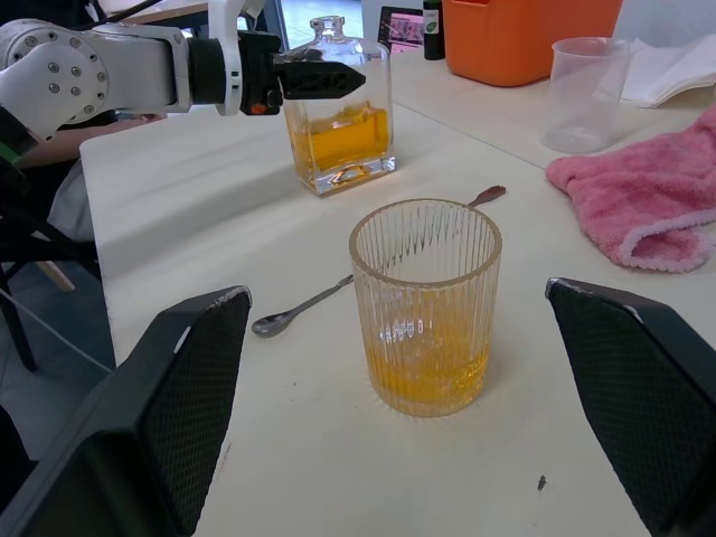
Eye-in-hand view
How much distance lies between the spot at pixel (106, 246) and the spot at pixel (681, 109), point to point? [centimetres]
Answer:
Best guess: 60.8cm.
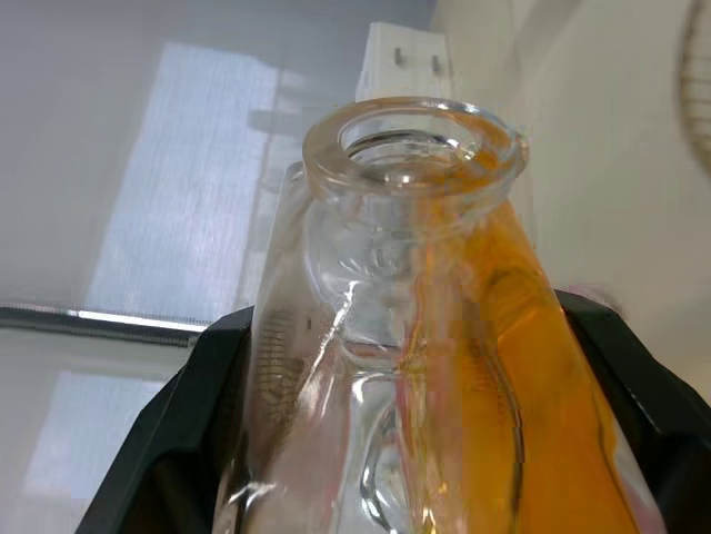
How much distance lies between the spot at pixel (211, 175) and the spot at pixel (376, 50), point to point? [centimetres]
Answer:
Best guess: 40.7cm.
